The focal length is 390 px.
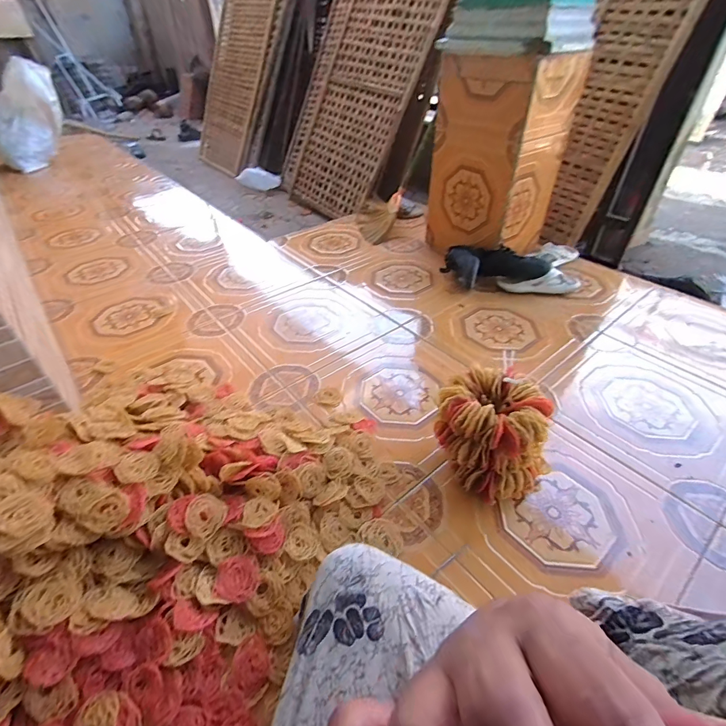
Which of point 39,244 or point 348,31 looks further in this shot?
point 348,31

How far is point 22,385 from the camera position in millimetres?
676

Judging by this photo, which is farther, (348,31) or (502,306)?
(348,31)

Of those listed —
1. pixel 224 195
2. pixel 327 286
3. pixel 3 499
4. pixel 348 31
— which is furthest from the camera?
pixel 224 195

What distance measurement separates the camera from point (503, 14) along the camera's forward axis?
106.7cm

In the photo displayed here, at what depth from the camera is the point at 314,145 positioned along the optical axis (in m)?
2.243

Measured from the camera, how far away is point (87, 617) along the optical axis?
52.2cm

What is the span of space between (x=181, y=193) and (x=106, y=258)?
77.4cm

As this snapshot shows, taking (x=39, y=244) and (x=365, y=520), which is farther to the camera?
(x=39, y=244)

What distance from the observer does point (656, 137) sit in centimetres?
139.3

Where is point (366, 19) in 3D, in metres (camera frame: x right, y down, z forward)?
(0.019, -1.715, 1.947)

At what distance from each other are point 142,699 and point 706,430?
1121 mm

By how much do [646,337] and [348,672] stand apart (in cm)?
113.4

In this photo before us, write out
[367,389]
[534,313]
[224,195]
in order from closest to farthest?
1. [367,389]
2. [534,313]
3. [224,195]

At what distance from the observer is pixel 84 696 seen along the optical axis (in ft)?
1.634

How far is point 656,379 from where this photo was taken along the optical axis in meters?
0.963

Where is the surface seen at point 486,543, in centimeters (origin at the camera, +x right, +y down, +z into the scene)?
(20.9, 30.6, 66.0)

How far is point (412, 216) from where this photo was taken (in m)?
1.811

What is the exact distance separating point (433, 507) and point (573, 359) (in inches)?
23.45

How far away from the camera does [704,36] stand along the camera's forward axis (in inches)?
46.39

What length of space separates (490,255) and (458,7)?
2.342ft

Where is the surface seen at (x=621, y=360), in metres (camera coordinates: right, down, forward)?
(0.678, -0.005, 1.021)

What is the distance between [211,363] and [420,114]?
186.4 centimetres
